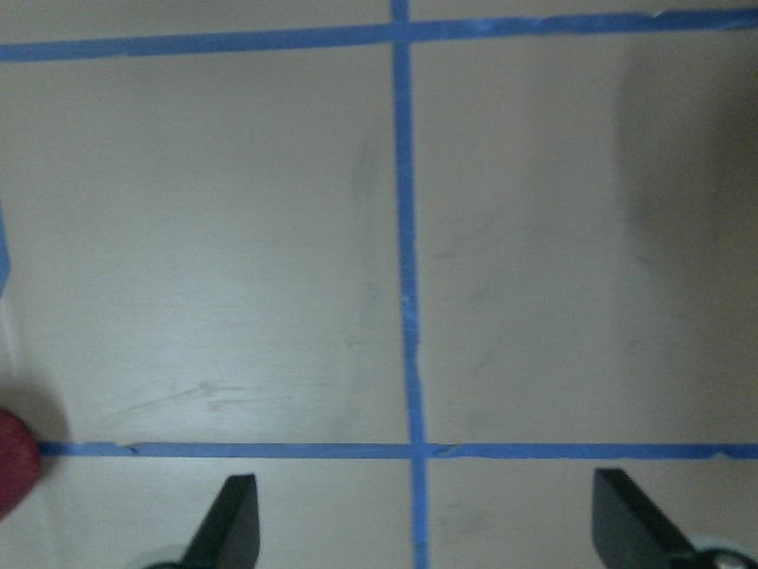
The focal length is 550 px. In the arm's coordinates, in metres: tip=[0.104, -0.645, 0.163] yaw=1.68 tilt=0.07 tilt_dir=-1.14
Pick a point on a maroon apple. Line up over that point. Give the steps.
Maroon apple: pixel (19, 451)
Spot straight below the gripper: (420, 347)
Error right in the picture ~ -0.247 m
Error up in the picture ~ -0.064 m
Picture right, in the arm's axes = (cos(yaw), sin(yaw)) = (cos(1.68), sin(1.68)) = (-0.109, 0.994)
Picture up, in the arm's axes = (-sin(yaw), cos(yaw)) = (-0.994, -0.109)
Move = error right * picture right + error up * picture up = -0.247 * (-0.109, 0.994) + (-0.064) * (-0.994, -0.109) = (0.091, -0.239) m
Goal = tip + move = (0.104, -0.645) + (0.091, -0.239) = (0.195, -0.884) m
Distance to move = sqrt(0.091**2 + (-0.239)**2) = 0.256 m
Already lined up (within 0.02 m)? 0.256 >= 0.02, so no
